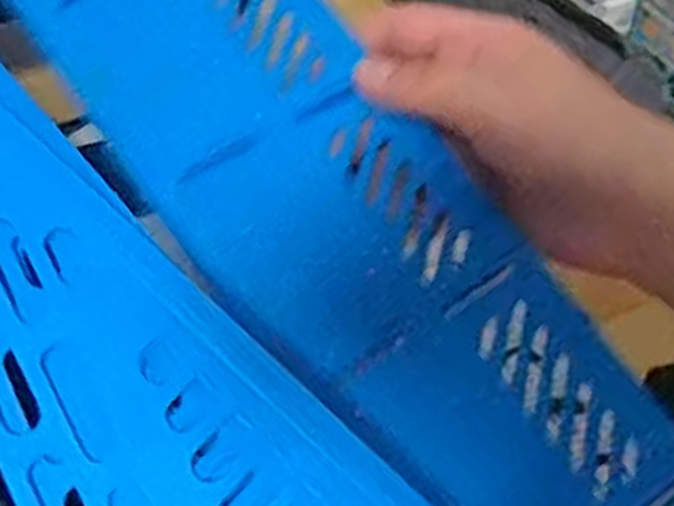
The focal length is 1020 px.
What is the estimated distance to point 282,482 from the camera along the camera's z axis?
23.0 centimetres

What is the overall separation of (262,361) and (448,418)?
86mm

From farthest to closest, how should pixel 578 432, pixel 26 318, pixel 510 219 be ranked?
pixel 510 219, pixel 578 432, pixel 26 318

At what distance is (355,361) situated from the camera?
0.31 meters

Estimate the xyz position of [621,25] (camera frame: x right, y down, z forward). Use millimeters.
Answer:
(170, -136, 604)

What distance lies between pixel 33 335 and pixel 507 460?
14.4 centimetres

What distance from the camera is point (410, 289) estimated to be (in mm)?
321

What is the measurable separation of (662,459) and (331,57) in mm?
165

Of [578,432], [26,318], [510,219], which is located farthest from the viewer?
[510,219]

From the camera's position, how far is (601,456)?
301mm

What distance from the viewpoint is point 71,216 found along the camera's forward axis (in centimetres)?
23.5

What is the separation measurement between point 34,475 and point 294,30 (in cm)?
18.7

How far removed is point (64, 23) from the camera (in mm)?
334

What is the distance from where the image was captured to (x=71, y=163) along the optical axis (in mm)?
242

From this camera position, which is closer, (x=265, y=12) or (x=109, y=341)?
(x=109, y=341)

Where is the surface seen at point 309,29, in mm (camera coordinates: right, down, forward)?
(-9, -78, 349)

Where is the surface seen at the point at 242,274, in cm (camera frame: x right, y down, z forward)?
(-2.9, 0.6, 31.1)

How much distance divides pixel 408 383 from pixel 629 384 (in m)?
0.07

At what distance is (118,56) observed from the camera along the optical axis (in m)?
0.33

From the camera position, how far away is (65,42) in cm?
33.1

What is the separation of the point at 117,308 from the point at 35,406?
0.03 meters

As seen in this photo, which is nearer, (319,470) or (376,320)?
(319,470)

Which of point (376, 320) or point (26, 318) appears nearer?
point (26, 318)
